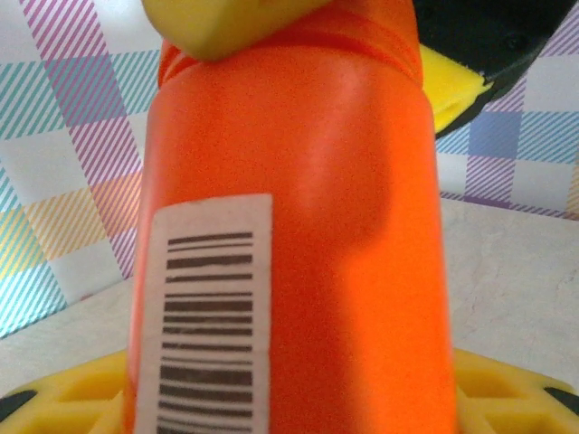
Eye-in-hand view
more distant: the point at (111,195) or the barcode label at pixel (213,316): The point at (111,195)
the point at (518,173) to the barcode label at pixel (213,316) straight line: 77.3 cm
Distance (the point at (461,335), the point at (111,195)): 52.3 cm
distance camera to the point at (461,335): 38.5 cm
distance camera to the point at (518,173): 66.7 cm
